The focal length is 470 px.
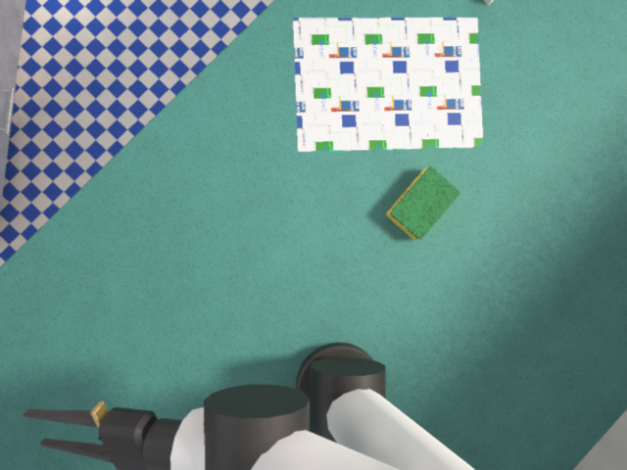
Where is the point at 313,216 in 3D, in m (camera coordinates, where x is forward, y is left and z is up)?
(0.733, 0.001, 0.028)

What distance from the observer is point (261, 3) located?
1616 millimetres

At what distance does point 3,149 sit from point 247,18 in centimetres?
87.2

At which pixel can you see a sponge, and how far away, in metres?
[422,204], 0.711 metres

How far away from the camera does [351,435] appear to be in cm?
50.6

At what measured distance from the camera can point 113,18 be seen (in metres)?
1.582

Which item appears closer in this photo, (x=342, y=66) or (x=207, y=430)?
(x=207, y=430)

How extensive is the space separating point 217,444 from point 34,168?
1469 mm

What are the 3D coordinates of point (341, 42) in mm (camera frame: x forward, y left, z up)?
(743, -44, 304)

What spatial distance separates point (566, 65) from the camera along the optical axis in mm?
767

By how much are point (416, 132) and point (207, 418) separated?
0.528 meters

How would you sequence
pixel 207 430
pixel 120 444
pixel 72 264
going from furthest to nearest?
pixel 72 264 > pixel 120 444 > pixel 207 430

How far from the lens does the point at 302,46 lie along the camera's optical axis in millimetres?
738

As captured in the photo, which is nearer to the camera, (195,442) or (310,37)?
(195,442)

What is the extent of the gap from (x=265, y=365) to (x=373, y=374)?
0.666 feet

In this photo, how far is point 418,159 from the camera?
29.40 inches

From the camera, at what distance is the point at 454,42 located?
0.755 meters

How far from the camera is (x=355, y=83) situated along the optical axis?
0.742 meters
